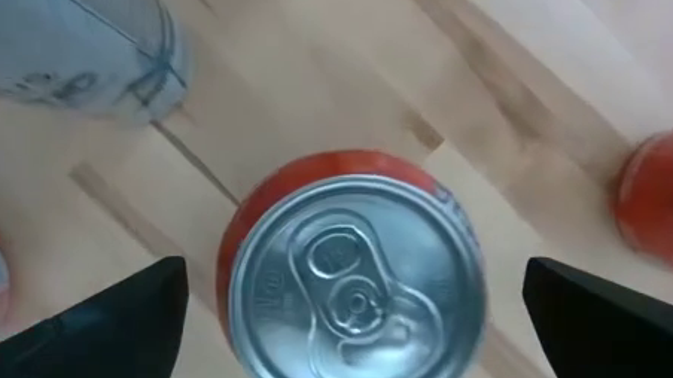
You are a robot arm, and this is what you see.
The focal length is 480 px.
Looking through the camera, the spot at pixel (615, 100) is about 22.4 centimeters away.
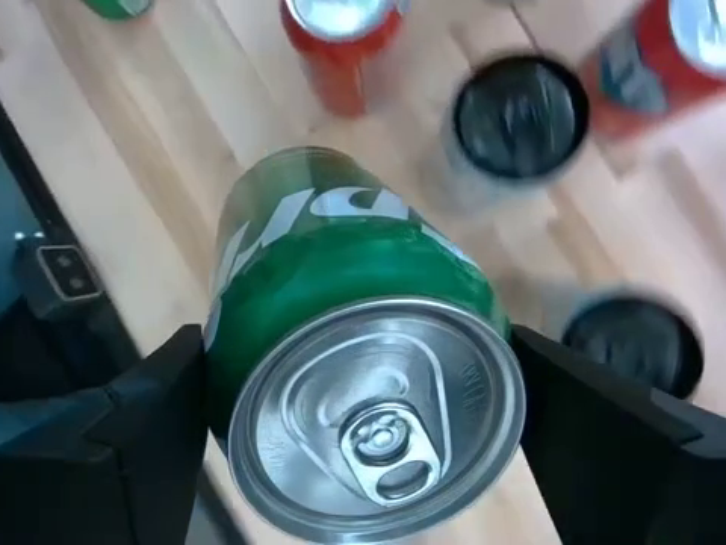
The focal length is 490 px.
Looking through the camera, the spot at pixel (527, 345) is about 9.7 centimeters away.
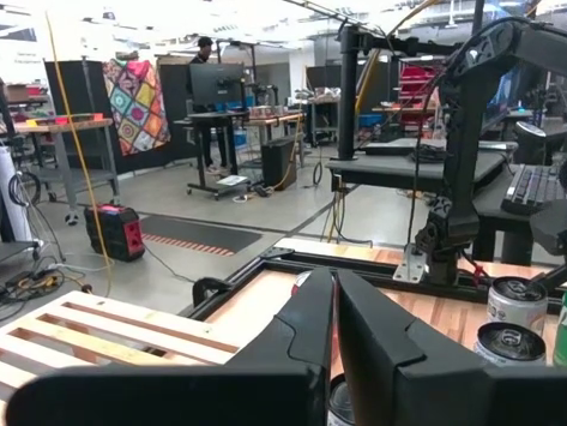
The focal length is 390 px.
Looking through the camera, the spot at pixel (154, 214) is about 412.5 centimeters away.
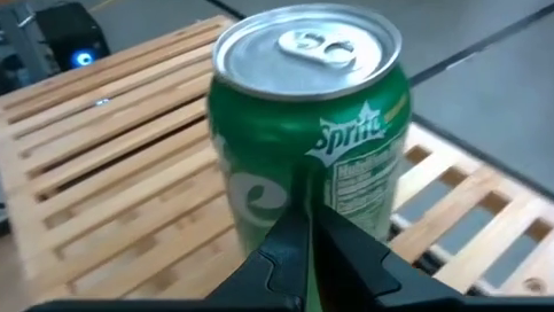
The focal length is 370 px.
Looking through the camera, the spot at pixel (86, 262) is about 20.5 centimeters away.
